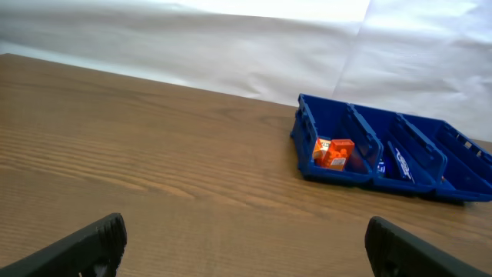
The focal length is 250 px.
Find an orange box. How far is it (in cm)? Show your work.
Position in the image: (337, 156)
Edge pixels: (331, 168), (345, 139)
Size in pixels = sqrt((345 - 331)**2 + (168 - 139)**2) = 32 px
Actual size ~ 5.0 cm
Distance from the camera = focal length * actual size / size in pixels = 250 * 5.0 / 32 = 39.1 cm
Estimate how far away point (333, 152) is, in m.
0.378
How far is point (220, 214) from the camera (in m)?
0.310
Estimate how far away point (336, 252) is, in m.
0.292
